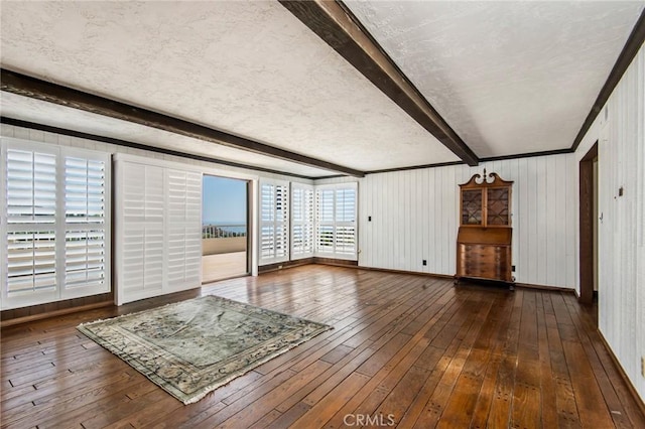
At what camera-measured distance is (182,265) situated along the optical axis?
16.3 feet

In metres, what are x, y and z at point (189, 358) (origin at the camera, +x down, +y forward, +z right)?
(1.27, 2.59, -1.17)

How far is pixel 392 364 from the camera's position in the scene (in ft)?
8.21

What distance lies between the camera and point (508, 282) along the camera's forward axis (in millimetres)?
5023

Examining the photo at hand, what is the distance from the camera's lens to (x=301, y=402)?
1998 mm

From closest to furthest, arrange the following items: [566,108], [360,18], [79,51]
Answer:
[360,18], [79,51], [566,108]

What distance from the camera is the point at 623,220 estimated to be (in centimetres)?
233

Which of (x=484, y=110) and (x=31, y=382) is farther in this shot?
(x=484, y=110)

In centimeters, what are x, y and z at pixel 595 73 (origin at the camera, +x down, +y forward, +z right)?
(-114, 235, 219)

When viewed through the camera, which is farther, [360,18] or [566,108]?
[566,108]

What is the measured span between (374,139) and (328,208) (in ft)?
12.3

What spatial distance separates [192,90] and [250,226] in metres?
4.05

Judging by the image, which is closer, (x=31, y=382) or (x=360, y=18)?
(x=360, y=18)

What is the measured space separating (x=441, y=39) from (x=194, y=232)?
4.66 metres

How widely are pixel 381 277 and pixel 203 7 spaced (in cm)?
548

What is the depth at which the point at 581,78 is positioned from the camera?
2443 millimetres

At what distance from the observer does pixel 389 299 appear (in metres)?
4.46

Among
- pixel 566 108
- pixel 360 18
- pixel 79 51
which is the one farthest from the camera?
pixel 566 108

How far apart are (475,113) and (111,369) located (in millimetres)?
4299

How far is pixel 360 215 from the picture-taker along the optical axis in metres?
7.36

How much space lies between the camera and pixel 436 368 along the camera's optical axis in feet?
7.99

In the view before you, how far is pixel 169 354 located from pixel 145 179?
9.56ft

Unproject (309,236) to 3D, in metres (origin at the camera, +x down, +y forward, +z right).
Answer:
(0.58, 7.88, -0.34)
